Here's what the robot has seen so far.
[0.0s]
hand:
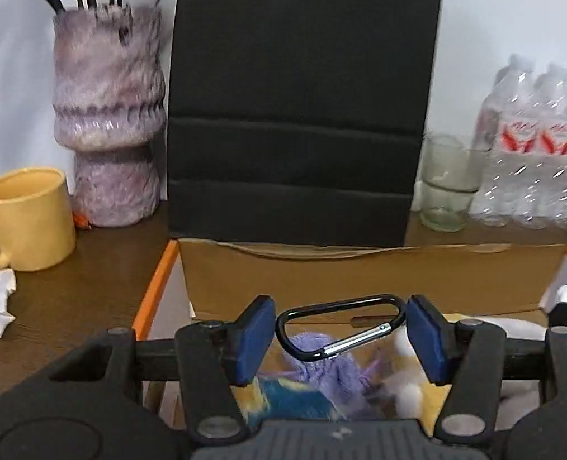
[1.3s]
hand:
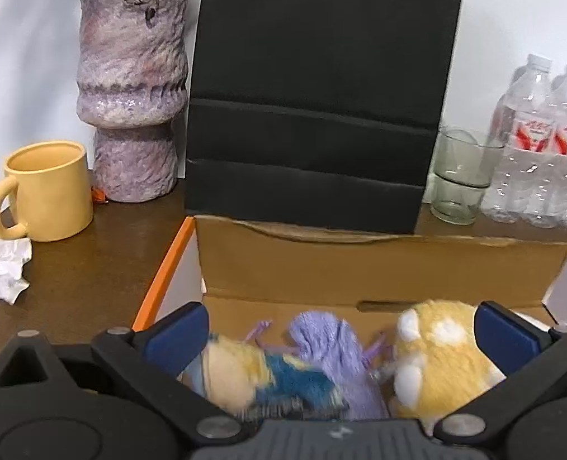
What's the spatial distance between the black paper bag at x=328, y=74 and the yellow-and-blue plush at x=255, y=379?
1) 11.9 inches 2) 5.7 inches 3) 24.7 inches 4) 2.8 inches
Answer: 1
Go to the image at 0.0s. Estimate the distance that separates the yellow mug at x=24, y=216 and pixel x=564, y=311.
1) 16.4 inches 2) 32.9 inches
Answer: 1
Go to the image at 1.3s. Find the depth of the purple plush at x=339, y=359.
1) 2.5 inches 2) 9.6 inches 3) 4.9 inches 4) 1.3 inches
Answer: 2
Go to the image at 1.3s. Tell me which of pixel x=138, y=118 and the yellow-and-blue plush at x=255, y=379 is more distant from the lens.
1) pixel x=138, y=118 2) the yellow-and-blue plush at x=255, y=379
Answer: 1
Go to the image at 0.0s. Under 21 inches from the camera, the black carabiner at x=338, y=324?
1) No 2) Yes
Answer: 2
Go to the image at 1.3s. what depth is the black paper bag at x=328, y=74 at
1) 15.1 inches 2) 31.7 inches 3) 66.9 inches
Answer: 1
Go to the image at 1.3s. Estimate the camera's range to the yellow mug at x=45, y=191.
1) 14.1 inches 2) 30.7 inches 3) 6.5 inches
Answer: 1
